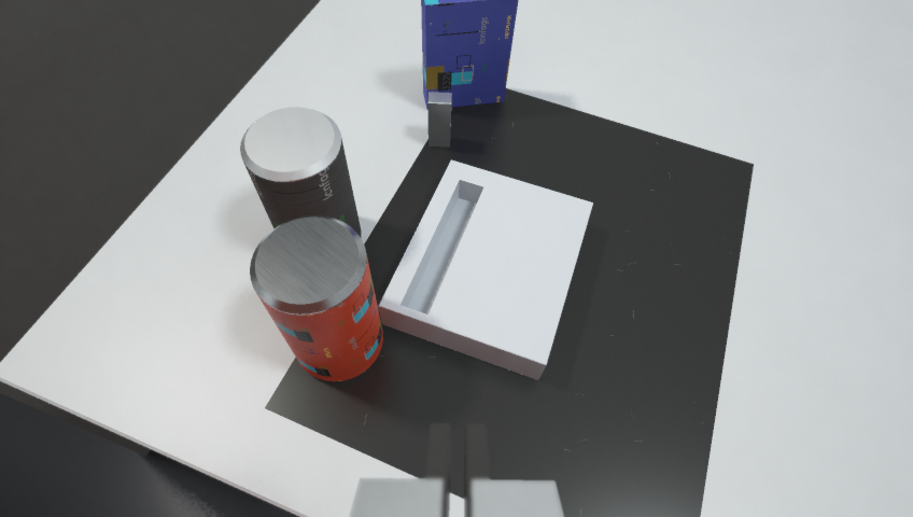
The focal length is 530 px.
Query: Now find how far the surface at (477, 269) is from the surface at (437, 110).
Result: approx. 159 mm
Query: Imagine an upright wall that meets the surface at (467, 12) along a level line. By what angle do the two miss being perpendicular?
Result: approx. 90°
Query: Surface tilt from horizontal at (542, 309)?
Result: approx. 0°
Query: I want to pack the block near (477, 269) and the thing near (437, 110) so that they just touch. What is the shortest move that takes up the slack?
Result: approx. 44 mm
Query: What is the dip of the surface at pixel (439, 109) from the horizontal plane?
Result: approx. 89°
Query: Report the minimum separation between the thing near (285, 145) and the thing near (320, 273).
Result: approx. 30 mm
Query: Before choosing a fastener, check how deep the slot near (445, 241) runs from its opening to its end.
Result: approx. 25 mm
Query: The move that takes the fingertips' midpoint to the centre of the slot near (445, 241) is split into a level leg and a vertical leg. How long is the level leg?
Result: approx. 203 mm
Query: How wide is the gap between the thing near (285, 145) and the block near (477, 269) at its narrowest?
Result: approx. 46 mm
